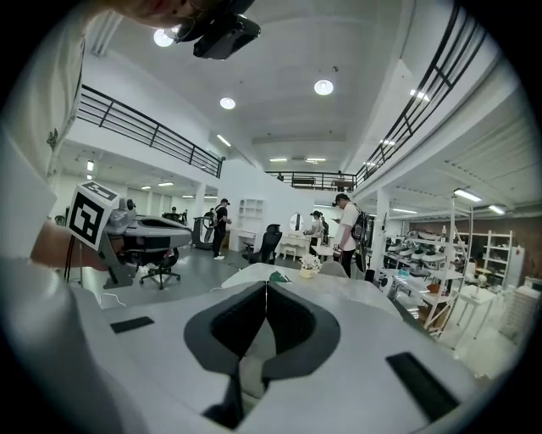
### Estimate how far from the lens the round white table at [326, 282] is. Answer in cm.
97.0 centimeters.

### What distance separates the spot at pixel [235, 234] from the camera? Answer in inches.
179.1 inches.

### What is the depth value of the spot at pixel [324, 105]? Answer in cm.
388.9 centimeters.

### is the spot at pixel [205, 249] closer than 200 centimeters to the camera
No.

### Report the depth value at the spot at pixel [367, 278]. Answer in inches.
97.7 inches.

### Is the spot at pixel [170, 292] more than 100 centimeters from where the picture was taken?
Yes.

